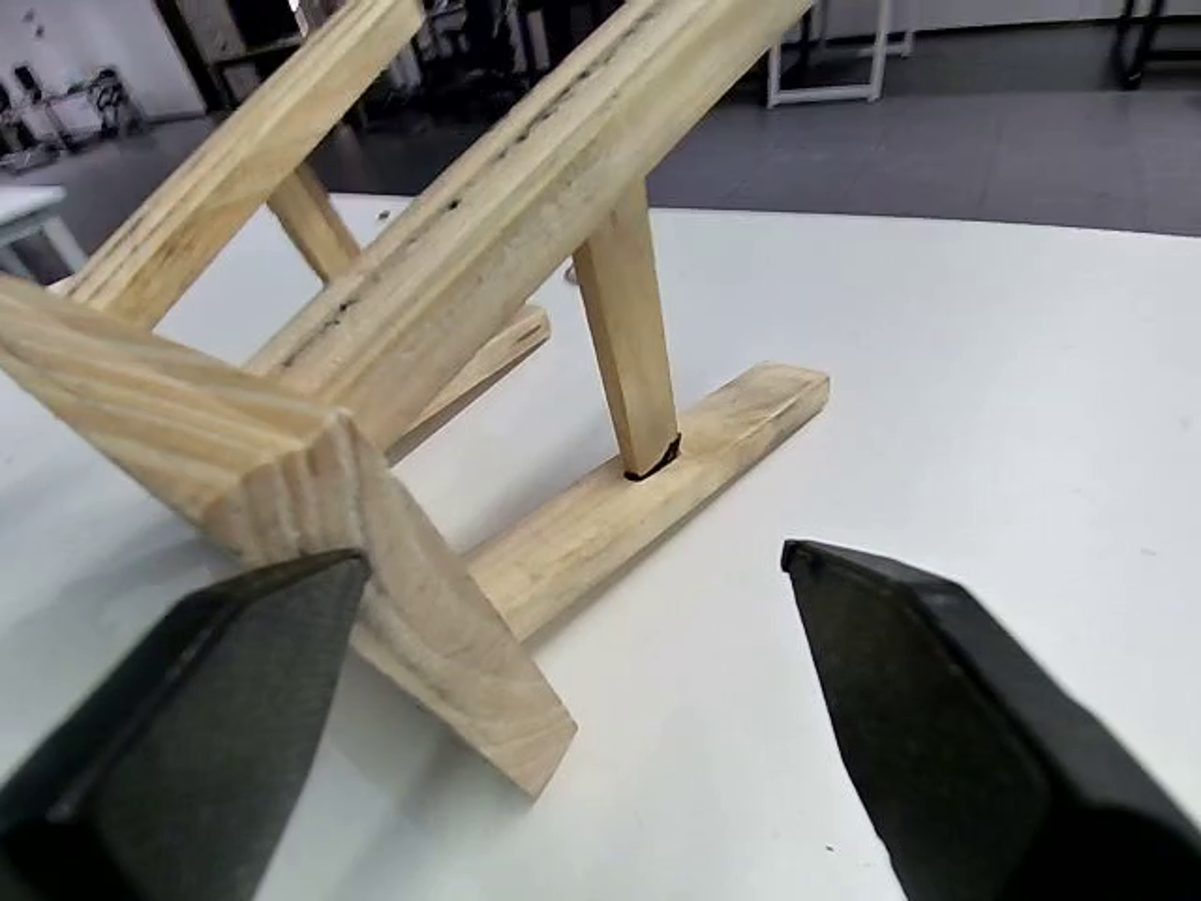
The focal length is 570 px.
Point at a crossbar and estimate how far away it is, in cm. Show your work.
Pixel: (631, 338)
Edges: (592, 336), (663, 326)
Apparent size = √((663 - 592)² + (336 - 326)²) = 72 px
Physical size ≈ 2.4 cm
Distance from the camera = focal length × physical size / apparent size = 570 × 2.4 / 72 = 19.0 cm
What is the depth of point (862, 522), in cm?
21.5
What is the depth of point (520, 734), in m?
0.151
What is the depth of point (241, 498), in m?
0.088
